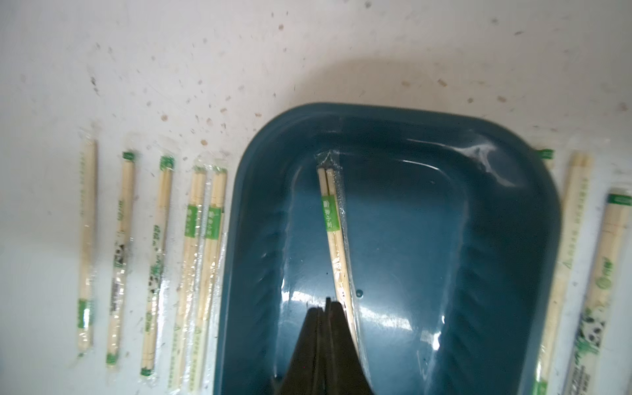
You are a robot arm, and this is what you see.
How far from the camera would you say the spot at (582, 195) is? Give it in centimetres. Roughly 15.8 centimetres.
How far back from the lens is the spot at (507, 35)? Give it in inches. Roughly 6.3 inches.
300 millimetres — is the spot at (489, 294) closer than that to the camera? Yes.
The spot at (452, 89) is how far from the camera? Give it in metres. Roughly 0.168 metres.
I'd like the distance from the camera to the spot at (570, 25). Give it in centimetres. Roughly 15.5 centimetres.
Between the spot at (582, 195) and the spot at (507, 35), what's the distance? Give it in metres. Roughly 0.120 metres.
